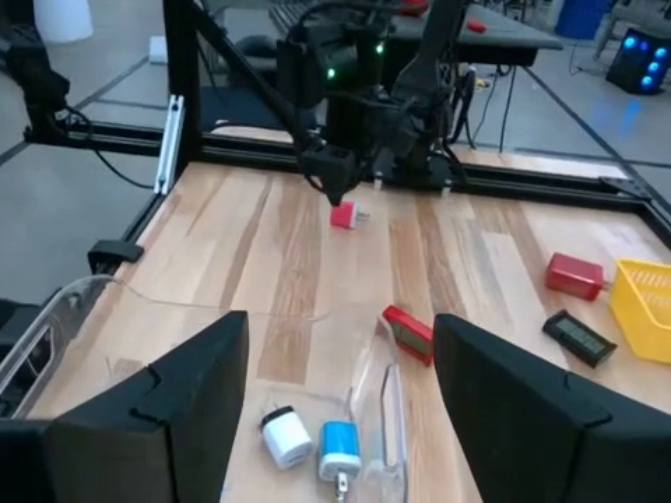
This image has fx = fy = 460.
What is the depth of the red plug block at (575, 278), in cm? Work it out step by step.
True span ≈ 4.7 cm
Endpoints: (570, 294), (581, 259)
Span in pixels = sqrt((581 - 570)^2 + (294 - 259)^2) = 37 px
Depth = focal length * true span / span in pixels = 460 * 4.7 / 37 = 58.4 cm
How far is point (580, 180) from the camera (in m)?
0.758
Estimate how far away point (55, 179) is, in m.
2.300
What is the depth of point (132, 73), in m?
3.576
